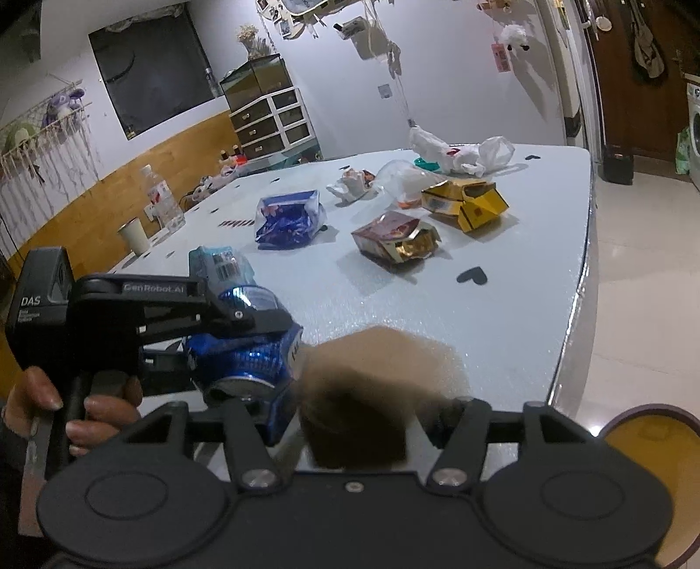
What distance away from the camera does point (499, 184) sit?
404 millimetres

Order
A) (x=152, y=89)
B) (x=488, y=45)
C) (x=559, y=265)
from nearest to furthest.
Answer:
(x=559, y=265)
(x=488, y=45)
(x=152, y=89)

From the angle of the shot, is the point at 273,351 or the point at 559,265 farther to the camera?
the point at 559,265

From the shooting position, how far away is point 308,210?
431 mm

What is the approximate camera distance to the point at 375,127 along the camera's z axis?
1276 mm

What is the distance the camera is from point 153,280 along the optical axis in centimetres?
14.9

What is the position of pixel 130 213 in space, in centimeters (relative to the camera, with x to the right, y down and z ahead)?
(-118.2, -47.2, 134.4)

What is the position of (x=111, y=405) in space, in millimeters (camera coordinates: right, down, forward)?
(-138, 56, 137)

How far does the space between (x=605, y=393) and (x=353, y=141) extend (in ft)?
4.808

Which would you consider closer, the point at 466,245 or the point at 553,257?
the point at 553,257

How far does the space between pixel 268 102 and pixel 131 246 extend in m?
0.907

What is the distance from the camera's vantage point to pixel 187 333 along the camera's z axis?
17.5 centimetres

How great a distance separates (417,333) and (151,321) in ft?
0.600

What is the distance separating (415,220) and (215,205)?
837 mm

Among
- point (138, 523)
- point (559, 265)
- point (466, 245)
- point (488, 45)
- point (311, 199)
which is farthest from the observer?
point (488, 45)

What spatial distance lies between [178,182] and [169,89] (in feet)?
2.045

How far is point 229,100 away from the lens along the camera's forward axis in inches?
53.32

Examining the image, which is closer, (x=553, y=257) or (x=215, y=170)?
(x=553, y=257)

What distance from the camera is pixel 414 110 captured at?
1.114 m

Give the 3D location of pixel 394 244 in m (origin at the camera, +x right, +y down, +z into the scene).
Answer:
(0.035, -0.058, 0.307)

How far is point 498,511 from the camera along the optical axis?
0.044m

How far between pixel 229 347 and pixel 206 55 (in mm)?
2207

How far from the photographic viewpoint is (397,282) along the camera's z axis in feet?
0.996
